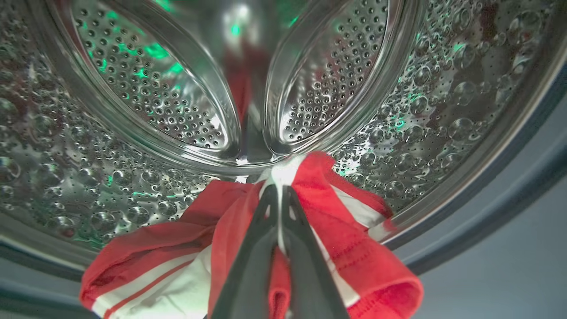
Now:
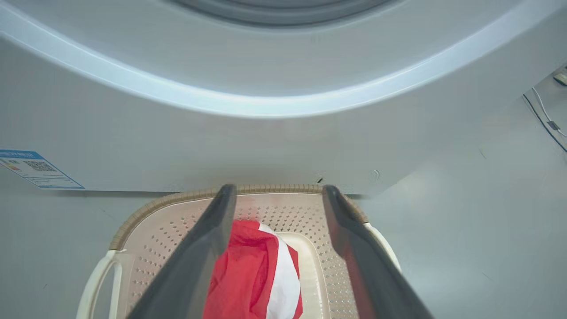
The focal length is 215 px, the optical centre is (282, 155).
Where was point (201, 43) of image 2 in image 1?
out of view
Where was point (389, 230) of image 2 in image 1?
out of view
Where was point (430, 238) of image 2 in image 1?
out of view
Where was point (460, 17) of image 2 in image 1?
out of view
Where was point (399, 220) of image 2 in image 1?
out of view
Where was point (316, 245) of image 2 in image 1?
out of view
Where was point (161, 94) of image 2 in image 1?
out of view
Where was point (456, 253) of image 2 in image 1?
out of view
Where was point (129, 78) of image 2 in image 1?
out of view
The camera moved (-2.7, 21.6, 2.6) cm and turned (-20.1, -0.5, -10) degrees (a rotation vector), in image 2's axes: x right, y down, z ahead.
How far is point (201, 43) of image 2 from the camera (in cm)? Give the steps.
Match in image 1: out of view, so can't triangulate
Depth ≈ 15.2 cm
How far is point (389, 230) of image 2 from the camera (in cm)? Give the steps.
Match in image 1: out of view, so can't triangulate
Depth ≈ 40.5 cm
